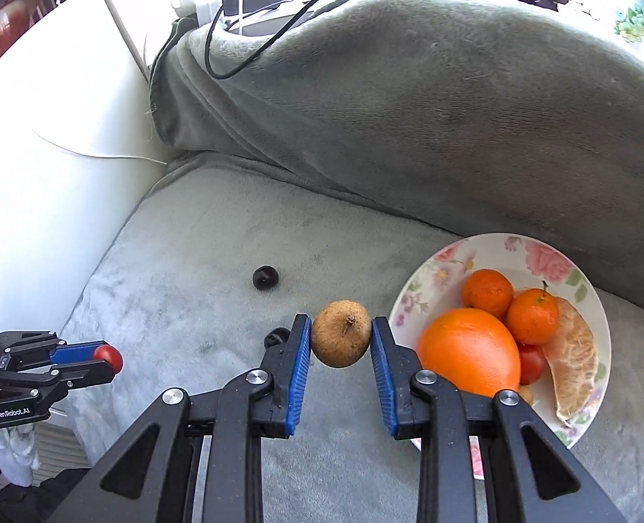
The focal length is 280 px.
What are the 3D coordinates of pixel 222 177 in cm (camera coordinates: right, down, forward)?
(-13.9, -11.5, 35.8)

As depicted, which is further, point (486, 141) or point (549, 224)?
point (549, 224)

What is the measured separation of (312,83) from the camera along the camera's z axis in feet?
0.53

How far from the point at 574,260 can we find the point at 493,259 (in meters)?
0.08

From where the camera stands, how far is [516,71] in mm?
90

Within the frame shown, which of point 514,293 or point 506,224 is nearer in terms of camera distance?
point 514,293

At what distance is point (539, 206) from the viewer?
0.504 ft

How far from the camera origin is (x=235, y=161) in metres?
0.36

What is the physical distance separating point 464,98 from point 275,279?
201 millimetres

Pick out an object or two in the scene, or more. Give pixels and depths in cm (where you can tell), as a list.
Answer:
- peeled segment (574, 362)
- blanket-covered backrest (426, 104): 13.4 cm
- plate (508, 246): 18.1 cm
- cushion (191, 249): 30.4 cm

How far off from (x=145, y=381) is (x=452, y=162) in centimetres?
33.6

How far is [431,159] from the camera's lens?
0.17 m

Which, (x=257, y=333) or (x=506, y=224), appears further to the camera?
(x=257, y=333)

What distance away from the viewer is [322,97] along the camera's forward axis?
16.8cm

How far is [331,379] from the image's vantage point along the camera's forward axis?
7.72 inches

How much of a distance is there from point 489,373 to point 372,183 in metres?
0.18

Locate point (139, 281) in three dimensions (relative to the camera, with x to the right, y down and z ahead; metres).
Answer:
(-0.235, 0.027, 0.303)

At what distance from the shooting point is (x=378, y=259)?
237 mm
